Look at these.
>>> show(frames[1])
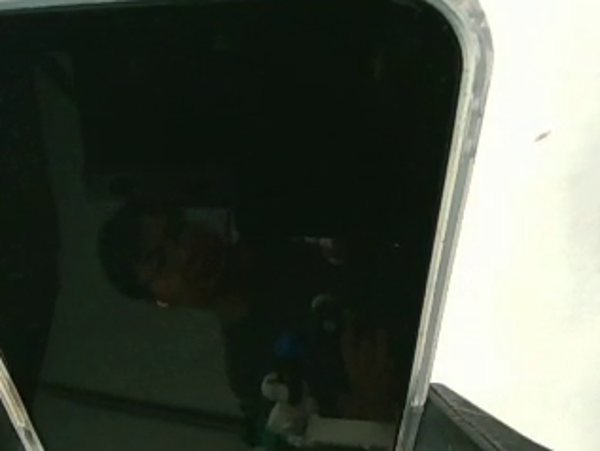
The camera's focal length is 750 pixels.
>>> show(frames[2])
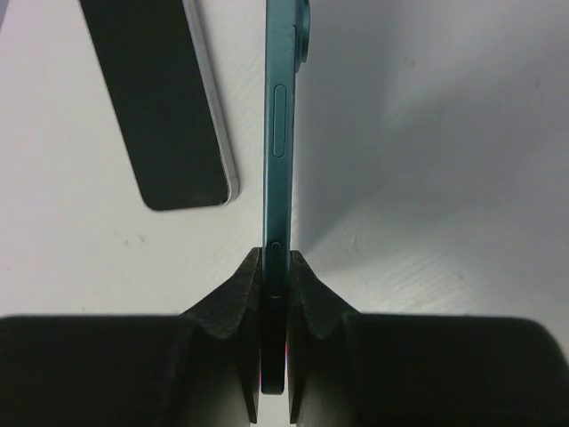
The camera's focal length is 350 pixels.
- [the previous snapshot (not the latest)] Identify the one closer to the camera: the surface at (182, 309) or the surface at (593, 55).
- the surface at (182, 309)
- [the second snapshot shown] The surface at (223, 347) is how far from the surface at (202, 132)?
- 156 mm
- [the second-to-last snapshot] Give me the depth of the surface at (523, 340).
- 494 mm
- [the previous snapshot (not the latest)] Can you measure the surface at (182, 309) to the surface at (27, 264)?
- 24 mm
